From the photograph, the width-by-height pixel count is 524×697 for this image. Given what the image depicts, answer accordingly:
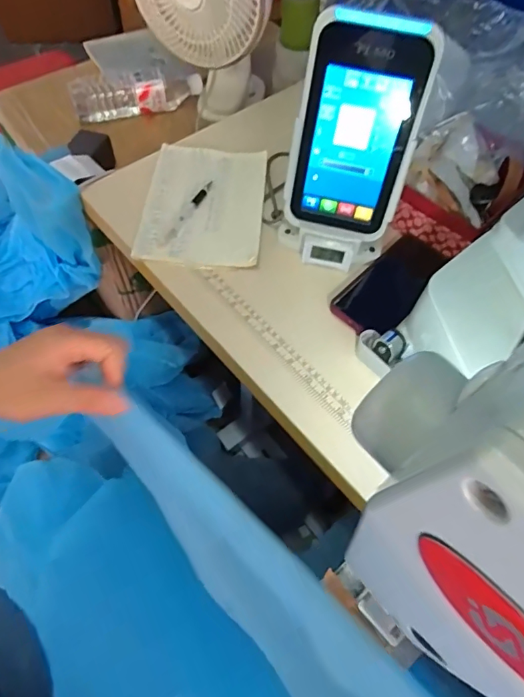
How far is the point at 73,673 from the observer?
14.88 inches

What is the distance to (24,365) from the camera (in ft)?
1.083

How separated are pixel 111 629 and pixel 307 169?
508 millimetres

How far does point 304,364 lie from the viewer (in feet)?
1.730

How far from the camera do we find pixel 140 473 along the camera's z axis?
1.130ft

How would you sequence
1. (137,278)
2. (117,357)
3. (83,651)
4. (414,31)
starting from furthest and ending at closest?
1. (137,278)
2. (414,31)
3. (83,651)
4. (117,357)

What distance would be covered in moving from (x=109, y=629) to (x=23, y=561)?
0.494ft

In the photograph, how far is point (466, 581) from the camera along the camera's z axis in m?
0.115

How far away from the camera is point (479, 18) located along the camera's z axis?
1.807 feet

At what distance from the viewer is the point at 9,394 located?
32.9 cm

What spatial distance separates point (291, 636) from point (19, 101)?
38.00 inches

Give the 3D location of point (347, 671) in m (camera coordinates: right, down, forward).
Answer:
(0.051, 0.193, 0.276)

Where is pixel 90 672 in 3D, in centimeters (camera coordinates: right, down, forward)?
(-13.8, 26.2, 37.6)

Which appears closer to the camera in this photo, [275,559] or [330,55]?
[275,559]

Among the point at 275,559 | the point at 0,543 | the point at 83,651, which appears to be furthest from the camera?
the point at 0,543

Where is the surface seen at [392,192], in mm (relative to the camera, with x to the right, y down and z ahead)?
(150, -179, 537)

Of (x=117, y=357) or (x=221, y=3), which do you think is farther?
(x=221, y=3)

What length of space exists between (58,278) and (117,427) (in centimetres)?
59.3

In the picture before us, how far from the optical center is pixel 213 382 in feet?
3.580

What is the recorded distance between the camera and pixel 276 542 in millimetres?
305

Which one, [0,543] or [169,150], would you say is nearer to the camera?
[0,543]

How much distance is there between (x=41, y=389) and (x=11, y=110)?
0.761 meters

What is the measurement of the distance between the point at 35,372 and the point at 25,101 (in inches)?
29.65
